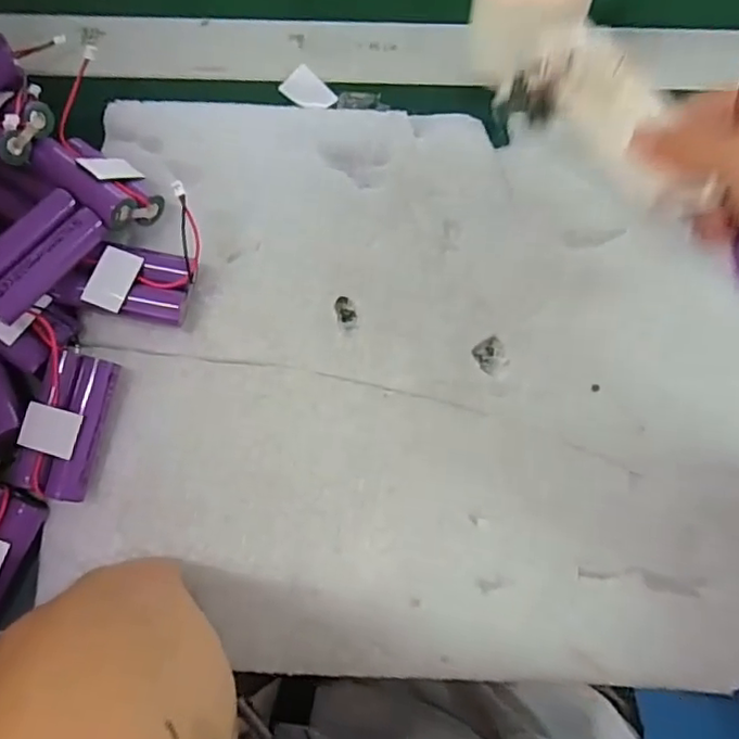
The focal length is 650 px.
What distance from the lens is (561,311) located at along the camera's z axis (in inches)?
13.56

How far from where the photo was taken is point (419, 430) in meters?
0.323

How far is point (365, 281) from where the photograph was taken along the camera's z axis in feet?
1.106

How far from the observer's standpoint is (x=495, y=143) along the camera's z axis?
1.190 ft

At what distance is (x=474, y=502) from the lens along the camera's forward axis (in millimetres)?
320

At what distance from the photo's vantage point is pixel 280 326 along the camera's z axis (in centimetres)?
32.6

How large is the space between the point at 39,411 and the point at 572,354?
260mm

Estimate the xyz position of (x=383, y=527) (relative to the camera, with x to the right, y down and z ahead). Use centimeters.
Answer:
(0.5, 7.2, 31.1)

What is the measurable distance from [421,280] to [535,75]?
10.8 centimetres

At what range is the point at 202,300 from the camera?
322 millimetres

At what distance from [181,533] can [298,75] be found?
0.258 m

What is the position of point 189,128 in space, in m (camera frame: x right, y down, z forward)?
(-0.100, -0.134, 0.339)

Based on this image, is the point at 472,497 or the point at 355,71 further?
the point at 355,71

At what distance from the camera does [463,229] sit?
1.133ft

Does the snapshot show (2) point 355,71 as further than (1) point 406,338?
Yes

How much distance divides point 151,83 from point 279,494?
0.785 feet

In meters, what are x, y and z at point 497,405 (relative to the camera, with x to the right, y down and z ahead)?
(0.061, 0.016, 0.334)

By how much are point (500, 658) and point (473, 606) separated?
0.075ft

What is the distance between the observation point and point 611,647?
311 millimetres

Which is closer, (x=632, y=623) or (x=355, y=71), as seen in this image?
(x=632, y=623)

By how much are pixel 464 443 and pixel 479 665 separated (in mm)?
96
